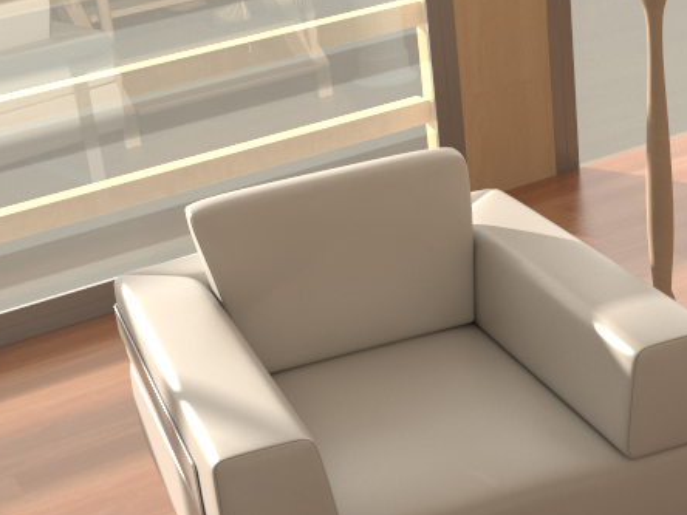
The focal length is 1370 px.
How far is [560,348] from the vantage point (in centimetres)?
248

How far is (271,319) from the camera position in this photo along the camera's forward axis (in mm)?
2689

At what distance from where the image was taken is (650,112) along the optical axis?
2709 millimetres

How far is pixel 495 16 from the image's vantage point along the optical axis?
4514 millimetres

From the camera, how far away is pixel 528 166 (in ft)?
15.6

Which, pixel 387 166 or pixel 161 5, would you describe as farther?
pixel 161 5

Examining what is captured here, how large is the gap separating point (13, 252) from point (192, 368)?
5.69 ft

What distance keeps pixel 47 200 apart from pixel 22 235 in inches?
4.9

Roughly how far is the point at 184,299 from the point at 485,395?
23.9 inches

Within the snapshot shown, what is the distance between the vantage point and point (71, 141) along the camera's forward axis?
3.93 meters

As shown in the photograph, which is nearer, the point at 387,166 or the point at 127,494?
the point at 387,166

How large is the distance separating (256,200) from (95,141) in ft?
4.61

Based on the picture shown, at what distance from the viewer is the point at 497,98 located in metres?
4.61

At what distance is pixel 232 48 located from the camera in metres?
4.10

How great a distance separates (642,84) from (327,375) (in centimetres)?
262

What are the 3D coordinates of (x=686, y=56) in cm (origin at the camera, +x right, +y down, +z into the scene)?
(122, -72, 497)

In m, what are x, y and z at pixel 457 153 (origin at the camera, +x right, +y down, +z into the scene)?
(0.23, -0.21, 2.81)

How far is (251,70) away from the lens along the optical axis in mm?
4144

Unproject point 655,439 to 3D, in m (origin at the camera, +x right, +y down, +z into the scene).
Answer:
(0.52, 0.31, 2.30)

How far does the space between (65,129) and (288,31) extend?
75 cm

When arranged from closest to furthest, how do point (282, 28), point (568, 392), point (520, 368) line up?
1. point (568, 392)
2. point (520, 368)
3. point (282, 28)

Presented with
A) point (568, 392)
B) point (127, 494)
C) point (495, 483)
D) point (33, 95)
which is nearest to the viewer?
point (495, 483)

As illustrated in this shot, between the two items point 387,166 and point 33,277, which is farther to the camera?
point 33,277
